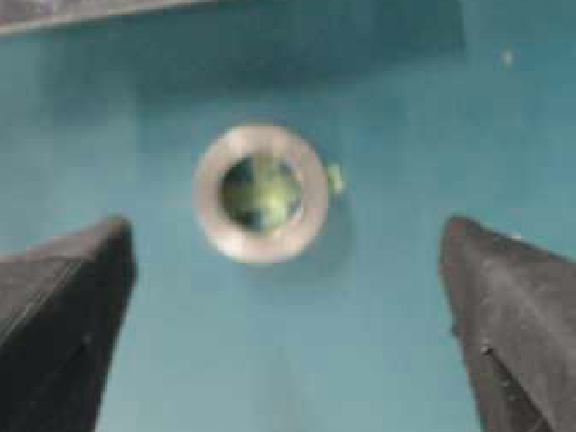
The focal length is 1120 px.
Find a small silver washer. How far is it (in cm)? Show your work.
Location: (241, 243)
Opposite edges: (262, 124), (262, 264)
Size in the image = 264 - 124 = 140 px
Real size: about 2.5 cm
Depth = focal length * real size / size in the image = 1120 * 2.5 / 140 = 20.0 cm
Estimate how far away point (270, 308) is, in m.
0.217
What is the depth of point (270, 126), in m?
0.203
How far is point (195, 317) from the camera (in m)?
0.217
